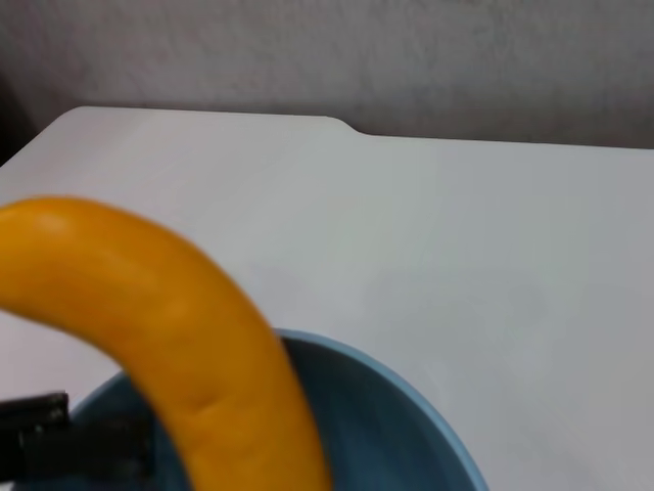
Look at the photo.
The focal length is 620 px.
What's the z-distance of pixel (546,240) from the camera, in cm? 40.4 cm
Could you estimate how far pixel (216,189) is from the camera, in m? 0.571 m
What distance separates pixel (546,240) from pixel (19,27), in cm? 65.6 cm
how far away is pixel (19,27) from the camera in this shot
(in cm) 73.4 cm
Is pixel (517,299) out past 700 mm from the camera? no
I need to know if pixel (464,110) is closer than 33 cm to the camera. no
